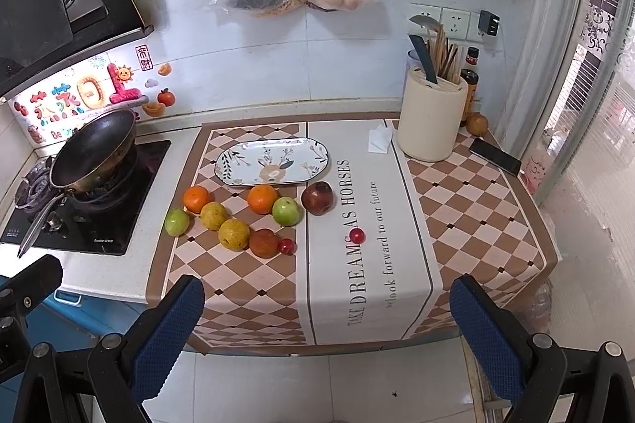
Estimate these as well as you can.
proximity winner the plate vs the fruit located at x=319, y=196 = the fruit
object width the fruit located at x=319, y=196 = 7 cm
